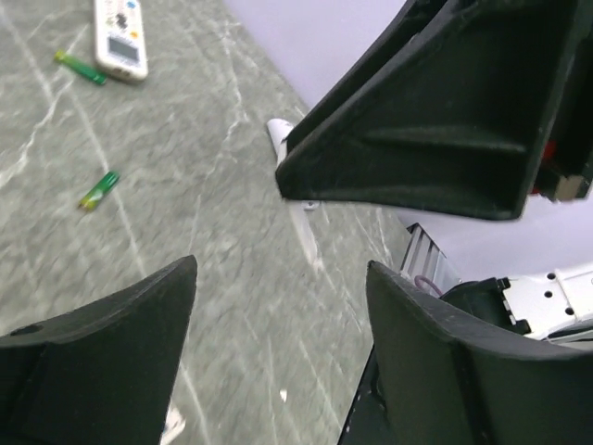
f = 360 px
Operator: quick q: pixel 579,186 under 20 centimeters from the cam? Reply YES or NO.
Robot: YES
Operator: Is pixel 142,406 farther from the camera than pixel 214,338? Reply YES or NO.
Robot: NO
Operator: Could you tell me how far apart pixel 142,406 and pixel 579,186 really are?
Robot: roughly 14.1 centimeters
